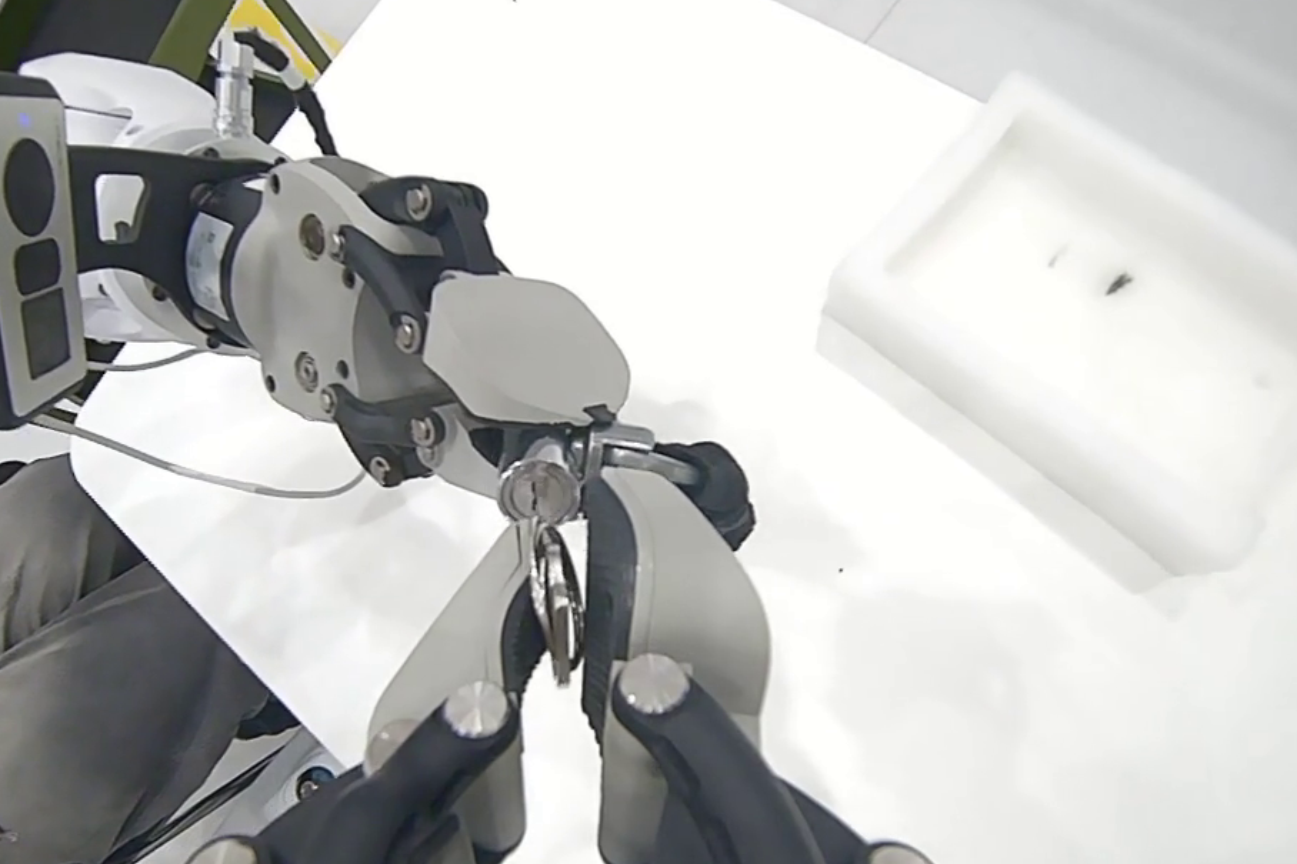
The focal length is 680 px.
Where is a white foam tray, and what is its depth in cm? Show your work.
Location: (1127, 509)
Opposite edges: (1020, 458), (1202, 190)
Apparent span = sqrt((1202 - 1020)^2 + (458 - 190)^2) = 324 px
Real span ≈ 16.9 cm
Distance = focal length * real span / apparent span = 680 * 16.9 / 324 = 35.5 cm
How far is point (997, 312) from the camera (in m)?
0.389
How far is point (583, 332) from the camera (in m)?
0.181
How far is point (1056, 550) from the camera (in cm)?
38.1
